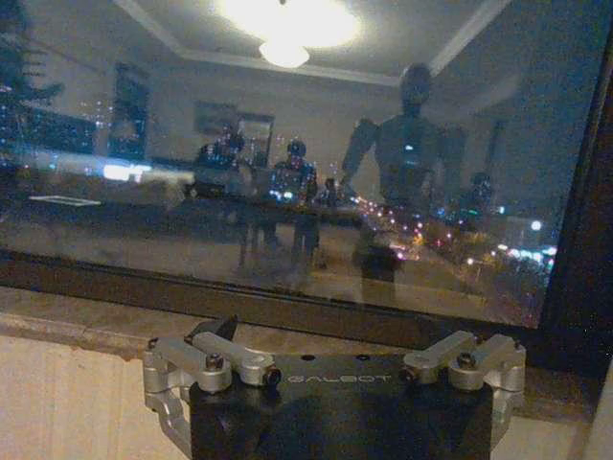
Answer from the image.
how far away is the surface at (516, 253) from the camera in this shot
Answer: Roughly 700 mm from the viewpoint.
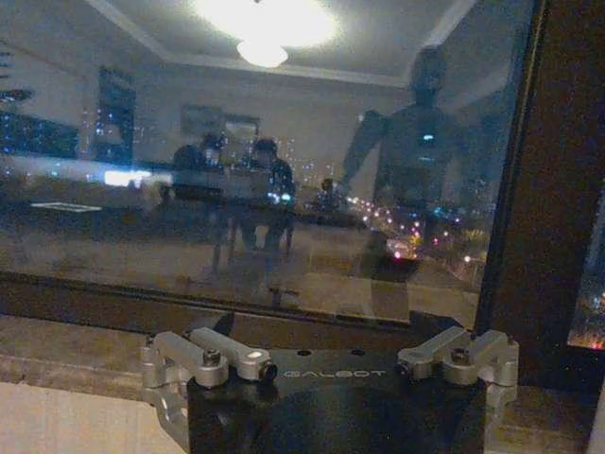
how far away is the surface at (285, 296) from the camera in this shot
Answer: Roughly 797 mm from the viewpoint.
